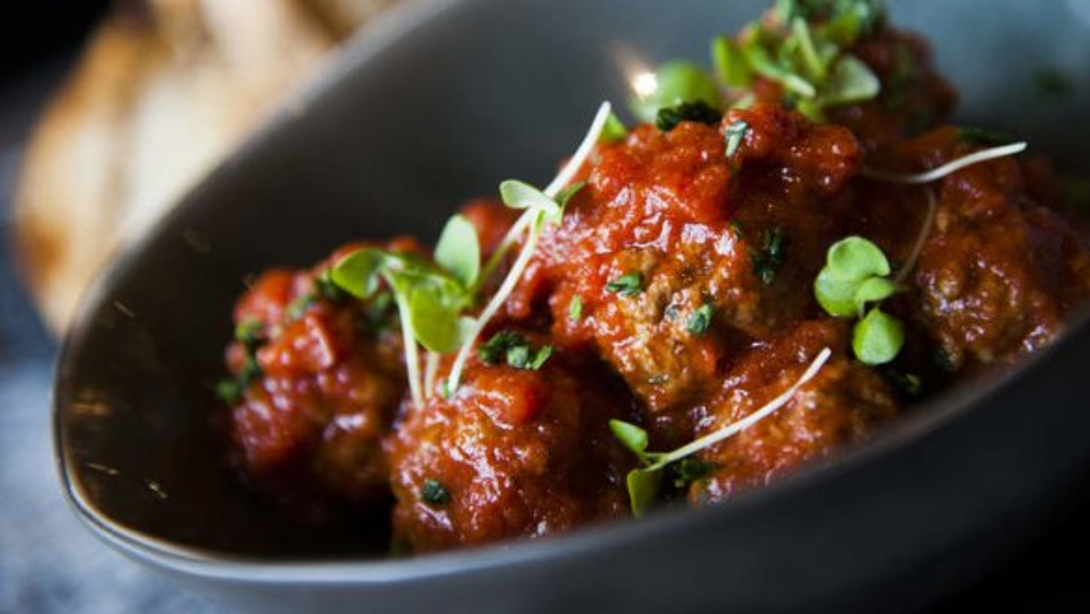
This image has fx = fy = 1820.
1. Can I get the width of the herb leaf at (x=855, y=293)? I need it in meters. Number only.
0.009
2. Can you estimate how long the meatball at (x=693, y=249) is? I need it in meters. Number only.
0.042
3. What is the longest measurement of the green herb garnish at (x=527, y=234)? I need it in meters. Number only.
0.041
